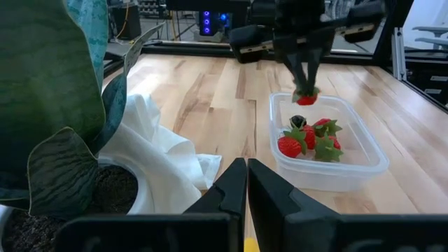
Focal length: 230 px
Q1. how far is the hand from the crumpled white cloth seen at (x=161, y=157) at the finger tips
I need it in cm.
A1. 10 cm.

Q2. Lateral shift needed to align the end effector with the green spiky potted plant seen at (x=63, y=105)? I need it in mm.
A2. 85 mm to the left.

